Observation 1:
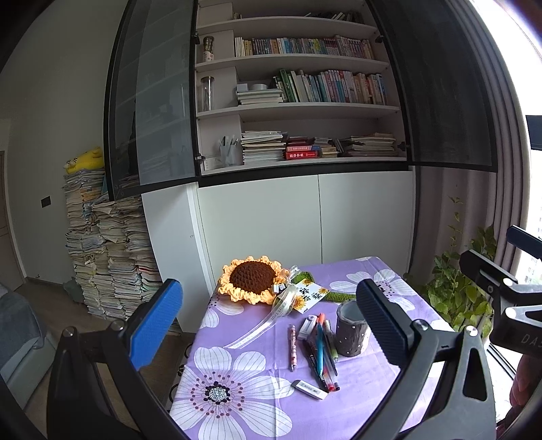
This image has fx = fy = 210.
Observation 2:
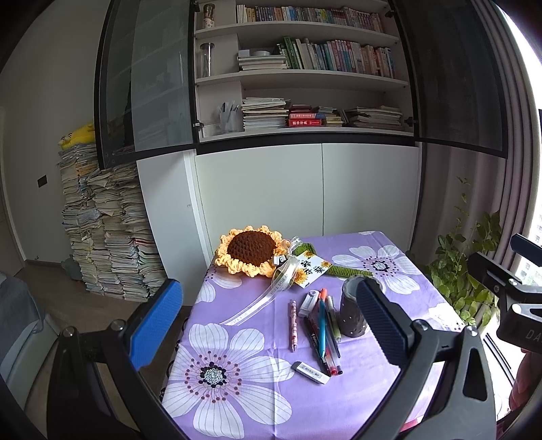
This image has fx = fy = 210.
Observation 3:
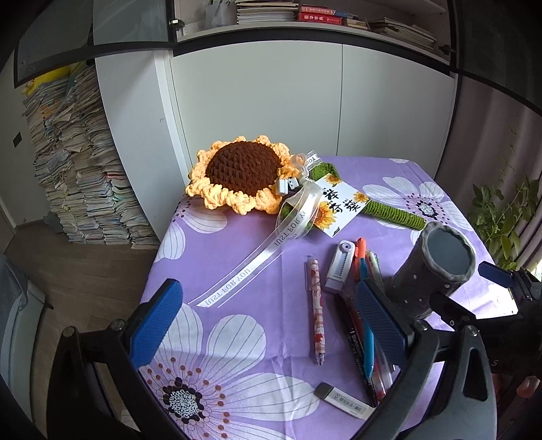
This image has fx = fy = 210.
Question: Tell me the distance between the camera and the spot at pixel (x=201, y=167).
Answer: Around 348 mm.

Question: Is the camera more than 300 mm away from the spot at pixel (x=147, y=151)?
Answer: Yes.

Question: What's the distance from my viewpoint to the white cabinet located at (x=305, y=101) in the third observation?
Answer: It's roughly 558 mm from the lens.

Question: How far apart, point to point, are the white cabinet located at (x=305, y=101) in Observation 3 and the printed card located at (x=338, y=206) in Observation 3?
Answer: It comes to 434 mm.

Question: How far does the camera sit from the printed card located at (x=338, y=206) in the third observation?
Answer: Roughly 295 mm from the viewpoint.

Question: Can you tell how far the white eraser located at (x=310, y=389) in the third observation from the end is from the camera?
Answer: It's roughly 254 mm from the lens.

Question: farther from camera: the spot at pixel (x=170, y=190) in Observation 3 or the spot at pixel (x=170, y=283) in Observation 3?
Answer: The spot at pixel (x=170, y=190) in Observation 3.

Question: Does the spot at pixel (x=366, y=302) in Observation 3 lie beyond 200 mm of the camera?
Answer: No.

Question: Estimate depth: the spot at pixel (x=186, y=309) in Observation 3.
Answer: I'd say 214 mm.

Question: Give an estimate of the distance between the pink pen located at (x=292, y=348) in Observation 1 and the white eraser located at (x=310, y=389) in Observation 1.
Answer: Straight line: 110 mm.

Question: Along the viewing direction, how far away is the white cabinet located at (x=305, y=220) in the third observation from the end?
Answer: The depth is 890 mm.

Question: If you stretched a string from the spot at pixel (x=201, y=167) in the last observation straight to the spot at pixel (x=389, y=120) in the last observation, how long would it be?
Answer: It's about 648 mm.

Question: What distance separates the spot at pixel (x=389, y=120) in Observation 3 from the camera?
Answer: 590 mm, roughly.

